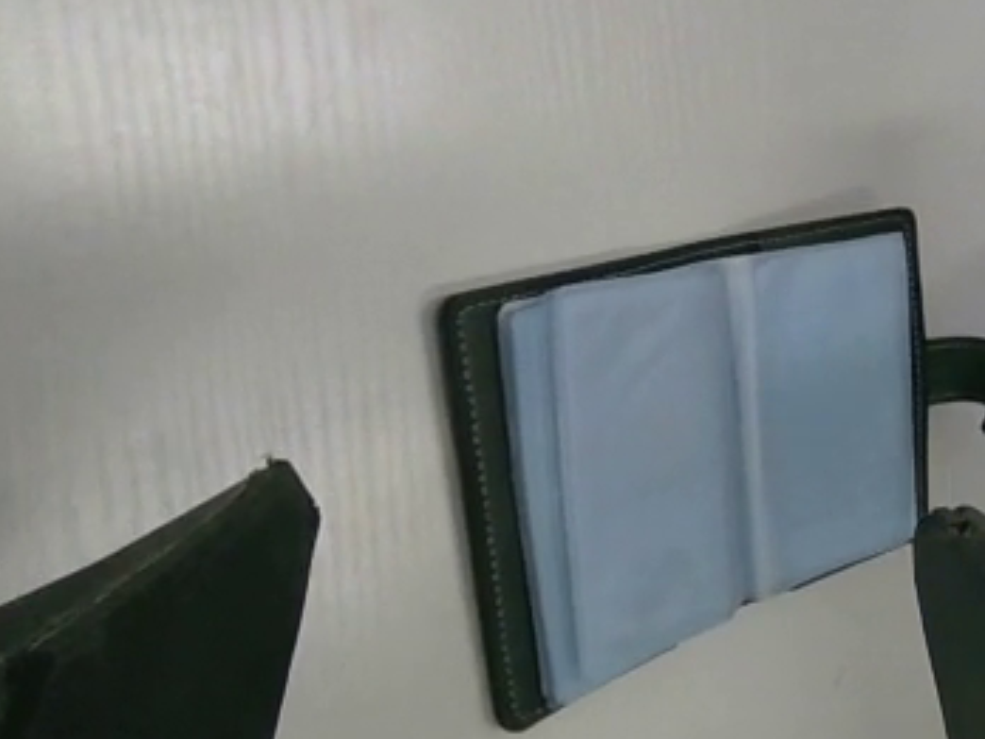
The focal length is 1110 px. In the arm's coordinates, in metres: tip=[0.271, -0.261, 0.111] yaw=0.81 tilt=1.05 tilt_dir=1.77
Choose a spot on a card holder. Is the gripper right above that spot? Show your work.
Card holder: pixel (686, 423)
Spot straight below the gripper: (285, 460)
Error right in the picture ≈ 0.103 m
Error up in the picture ≈ 0.000 m
Picture right, in the arm's axes = (cos(yaw), sin(yaw)) = (cos(0.81), sin(0.81)) = (0.689, 0.724)
Picture up, in the arm's axes = (-sin(yaw), cos(yaw)) = (-0.724, 0.689)
Move = error right * picture right + error up * picture up = 0.103 * (0.689, 0.724) + 0.000 * (-0.724, 0.689) = (0.071, 0.075) m
New position = tip + move = (0.271, -0.261) + (0.071, 0.075) = (0.342, -0.186) m
Distance to move = sqrt(0.071^2 + 0.075^2) = 0.103 m
Lined up (within 0.02 m)? 0.103 >= 0.02, so no
